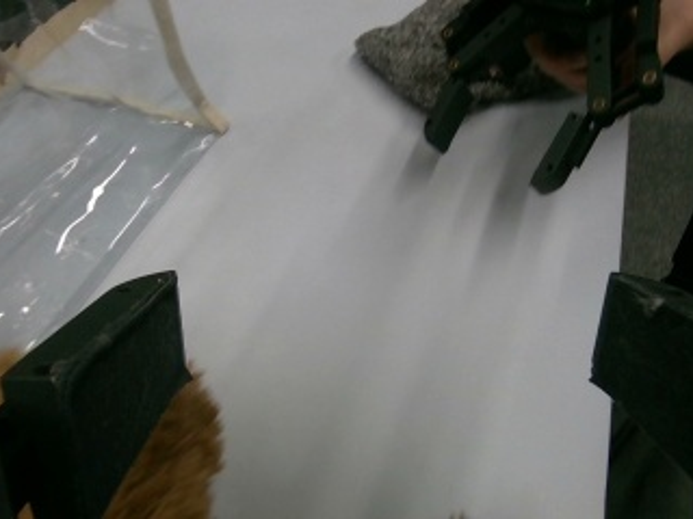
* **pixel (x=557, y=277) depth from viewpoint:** 10.9 inches
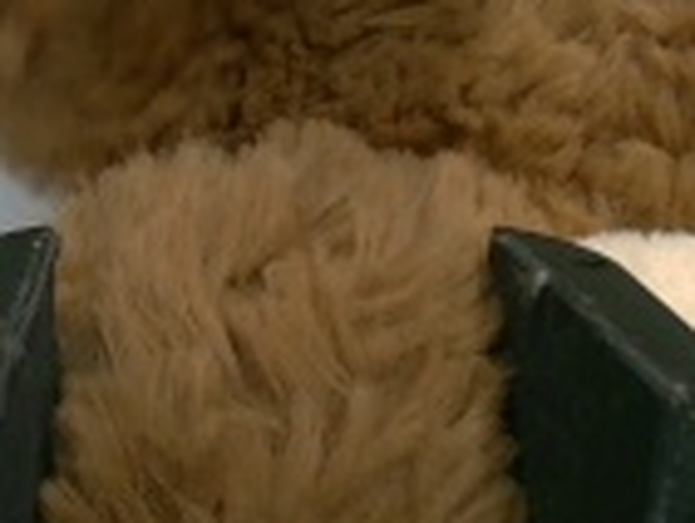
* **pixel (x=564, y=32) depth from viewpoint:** 5.5 inches
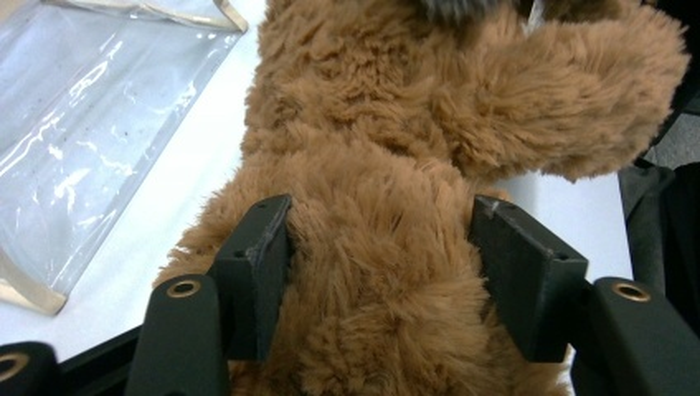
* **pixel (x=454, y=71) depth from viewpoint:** 5.3 inches
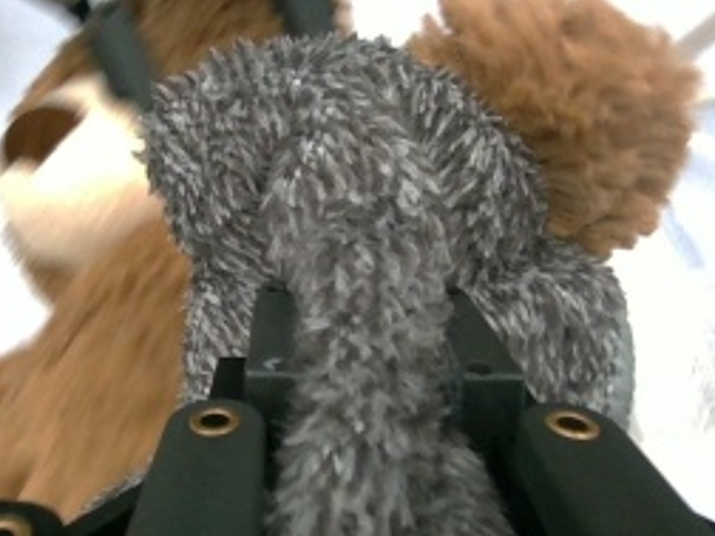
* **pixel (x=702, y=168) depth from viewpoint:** 11.9 inches
